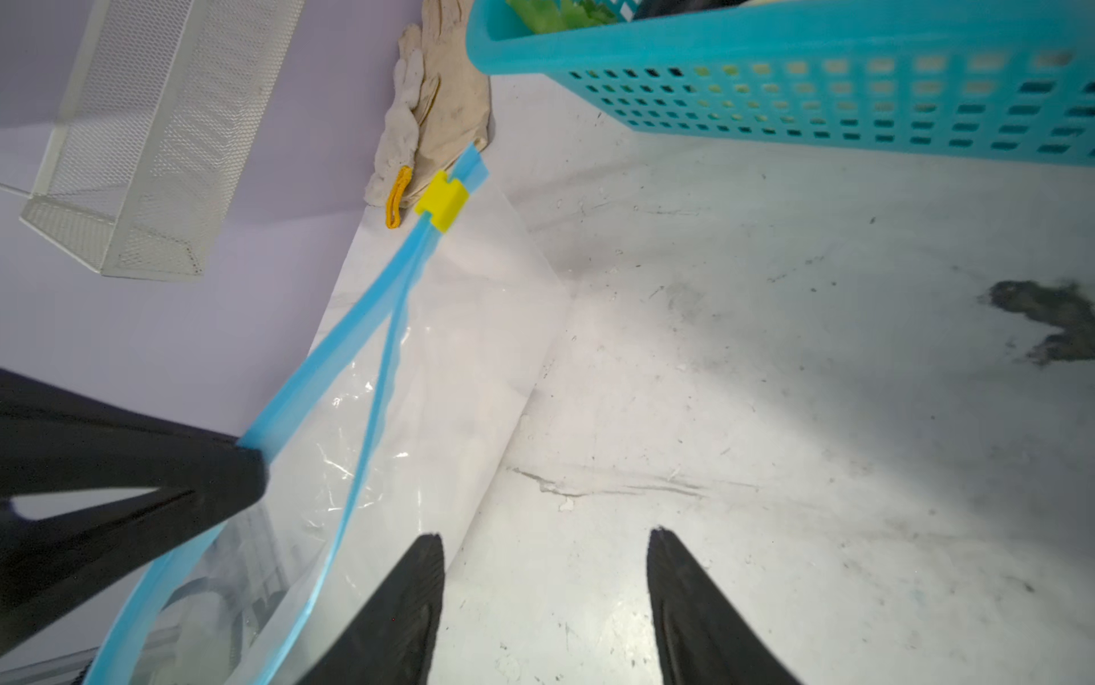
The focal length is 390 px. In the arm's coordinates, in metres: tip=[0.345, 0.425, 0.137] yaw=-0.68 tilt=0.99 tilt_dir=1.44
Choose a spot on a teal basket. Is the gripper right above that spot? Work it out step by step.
Teal basket: pixel (944, 77)
Where the gripper would land: (689, 510)
Error right in the picture ≈ 0.105 m
Error up in the picture ≈ 0.112 m
Picture right, in the arm's axes = (cos(yaw), sin(yaw)) = (cos(-0.68), sin(-0.68)) = (0.778, -0.629)
Picture up, in the arm's axes = (-sin(yaw), cos(yaw)) = (0.629, 0.778)
Move = error right · picture right + error up · picture up = 0.105 · (0.778, -0.629) + 0.112 · (0.629, 0.778) = (0.152, 0.021) m
Target = tip + move = (0.345, 0.425) + (0.152, 0.021) = (0.497, 0.446) m
Distance to move = √(0.152² + 0.021²) = 0.153 m
Lined up (within 0.02 m)? 0.153 ≥ 0.02, so no
